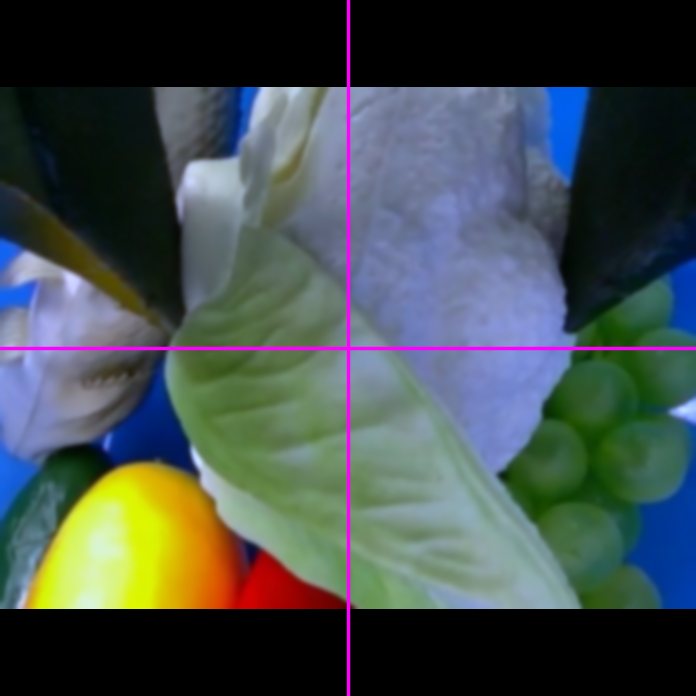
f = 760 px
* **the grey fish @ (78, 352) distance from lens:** 186 mm
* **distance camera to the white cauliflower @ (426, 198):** 113 mm
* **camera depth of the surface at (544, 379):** 123 mm
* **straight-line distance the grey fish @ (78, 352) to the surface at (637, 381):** 133 mm
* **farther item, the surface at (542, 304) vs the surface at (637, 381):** The surface at (637, 381)
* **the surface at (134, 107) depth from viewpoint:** 111 mm
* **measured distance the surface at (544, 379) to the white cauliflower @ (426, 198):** 36 mm
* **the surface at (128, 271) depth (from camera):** 111 mm
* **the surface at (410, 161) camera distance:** 115 mm
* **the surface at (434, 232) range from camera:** 112 mm
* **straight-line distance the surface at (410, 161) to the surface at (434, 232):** 12 mm
